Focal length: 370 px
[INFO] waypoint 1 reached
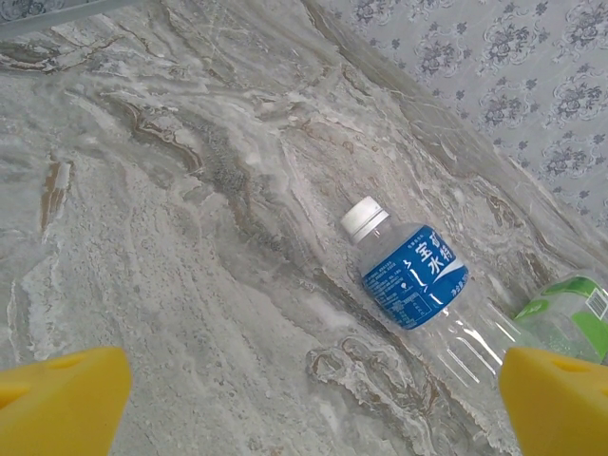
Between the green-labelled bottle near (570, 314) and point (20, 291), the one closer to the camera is point (20, 291).
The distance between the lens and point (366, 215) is 10.2 in.
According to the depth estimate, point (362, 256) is 11.7 in from the camera.
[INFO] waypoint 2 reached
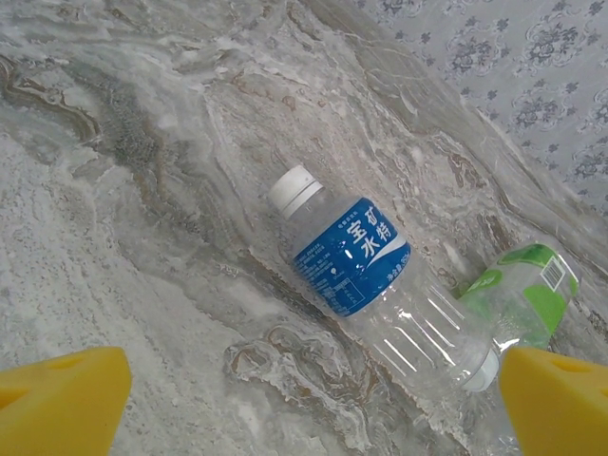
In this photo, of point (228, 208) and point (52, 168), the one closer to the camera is point (52, 168).
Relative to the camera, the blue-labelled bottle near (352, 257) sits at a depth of 8.1 in.
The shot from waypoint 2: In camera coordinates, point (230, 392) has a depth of 7.9 in.
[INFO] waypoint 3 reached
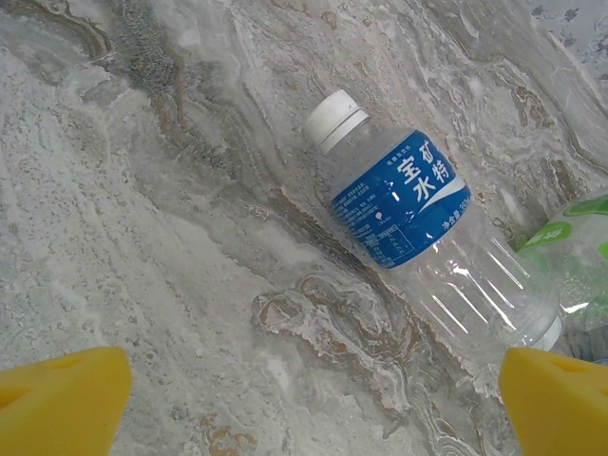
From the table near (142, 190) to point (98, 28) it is 3.8 in.
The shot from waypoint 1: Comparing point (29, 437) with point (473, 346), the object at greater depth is point (473, 346).
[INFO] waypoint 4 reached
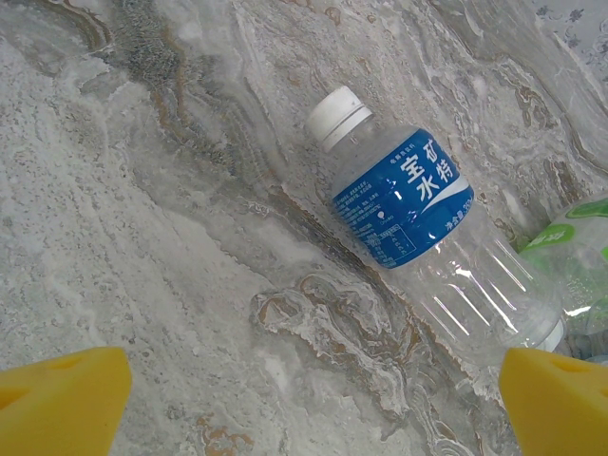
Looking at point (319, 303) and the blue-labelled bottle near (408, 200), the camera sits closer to the blue-labelled bottle near (408, 200).
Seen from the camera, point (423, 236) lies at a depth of 6.8 in.
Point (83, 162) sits 6.7 in from the camera.
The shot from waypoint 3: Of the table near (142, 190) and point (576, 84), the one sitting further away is point (576, 84).
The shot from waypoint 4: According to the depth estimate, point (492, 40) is 13.6 in from the camera.
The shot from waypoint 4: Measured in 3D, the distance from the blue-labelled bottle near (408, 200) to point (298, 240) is 2.6 in.
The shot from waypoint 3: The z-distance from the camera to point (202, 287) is 7.1 in.
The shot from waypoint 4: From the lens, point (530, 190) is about 12.0 in away.
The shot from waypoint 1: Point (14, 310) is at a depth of 7.0 in.
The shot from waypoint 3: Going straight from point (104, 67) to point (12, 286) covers 4.6 in.
